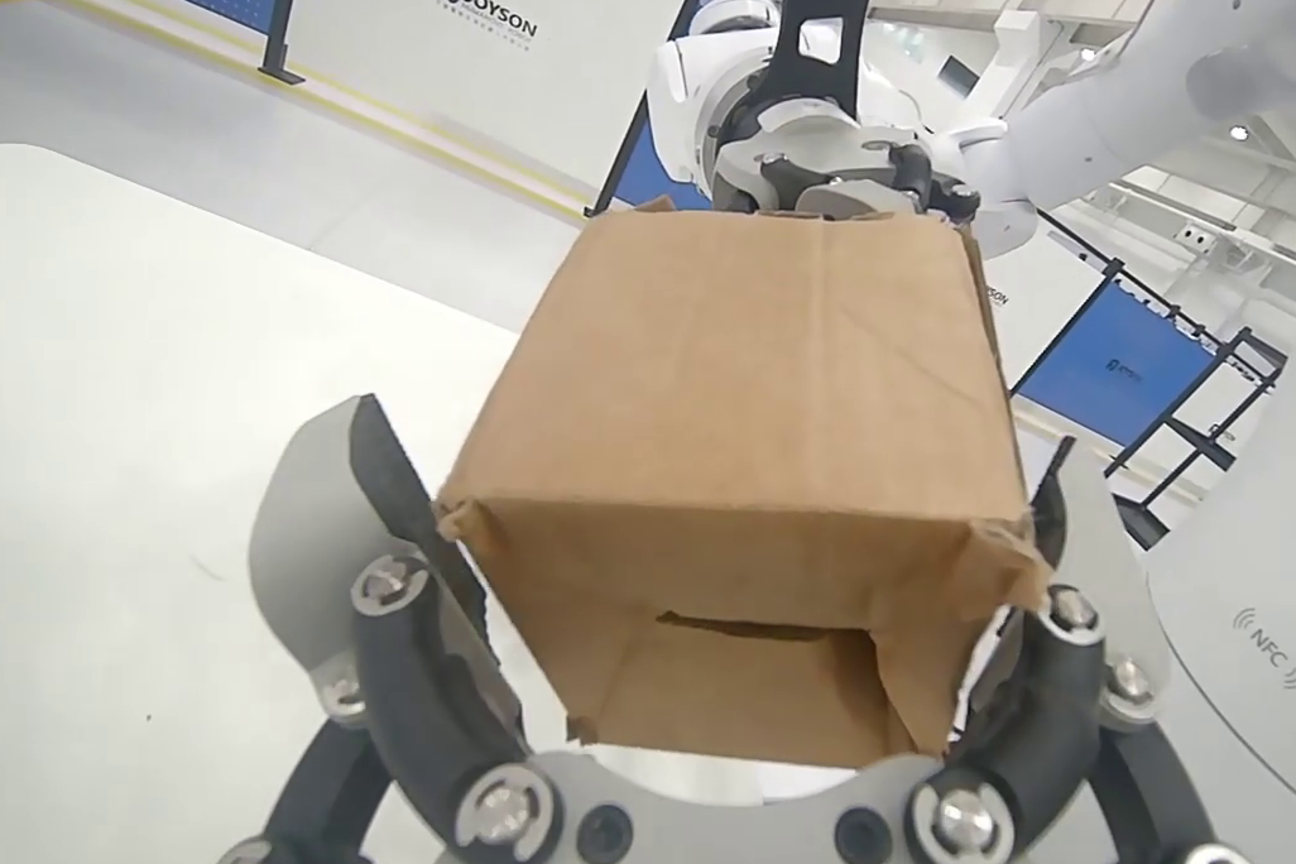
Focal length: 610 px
Question: Is the carton's width under 6.1 in? Return a boolean.
Answer: true

Question: Next: overall length of the carton.
Answer: 4.1 in

Question: what is distance of the carton to the camera
Answer: 3.3 in

